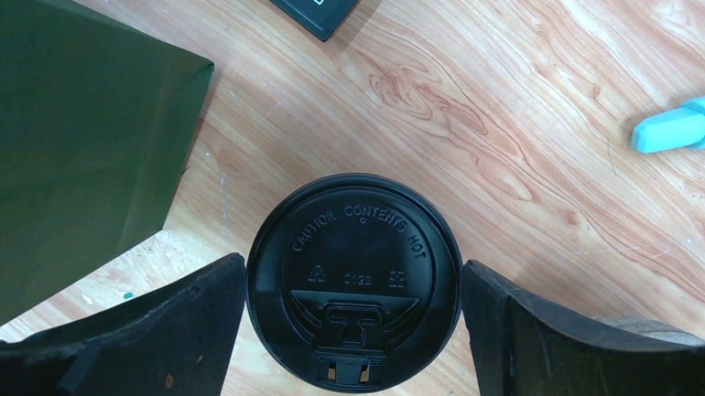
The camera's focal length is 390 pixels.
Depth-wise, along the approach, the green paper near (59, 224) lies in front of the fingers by 0.008 metres.
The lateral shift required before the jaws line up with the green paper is 0.108 metres to the left.
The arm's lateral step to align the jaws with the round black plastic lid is 0.001 metres to the right.
